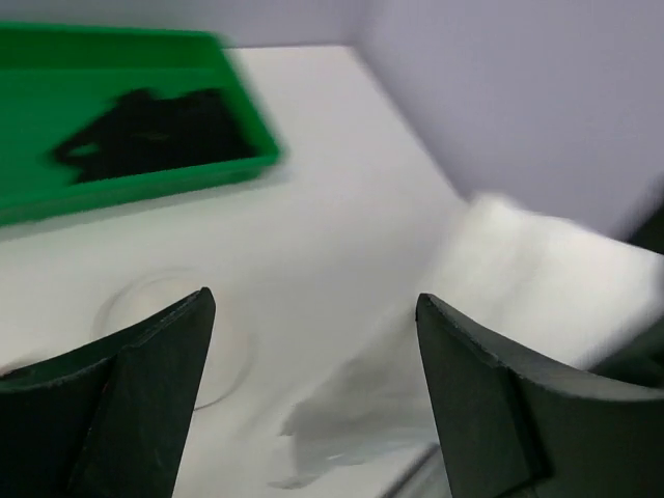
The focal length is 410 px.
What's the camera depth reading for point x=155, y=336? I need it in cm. It's about 10.0 cm away.
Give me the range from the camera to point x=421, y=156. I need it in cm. Approximately 80.9 cm.
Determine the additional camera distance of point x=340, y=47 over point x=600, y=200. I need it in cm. Around 20.3 cm deeper.
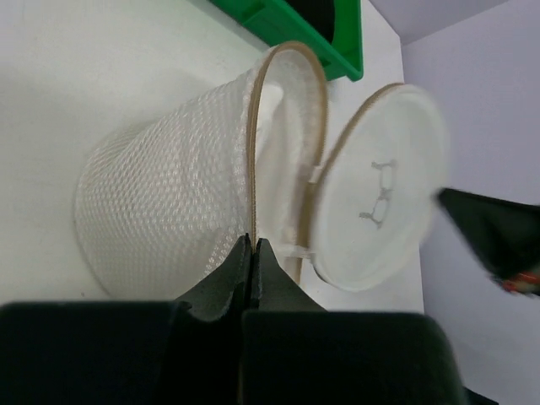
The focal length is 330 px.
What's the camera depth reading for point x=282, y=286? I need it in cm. It's about 8.9 cm away.
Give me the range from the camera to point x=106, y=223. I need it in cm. Approximately 19.8 cm.
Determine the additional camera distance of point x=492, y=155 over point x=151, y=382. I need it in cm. Around 65.9 cm deeper.
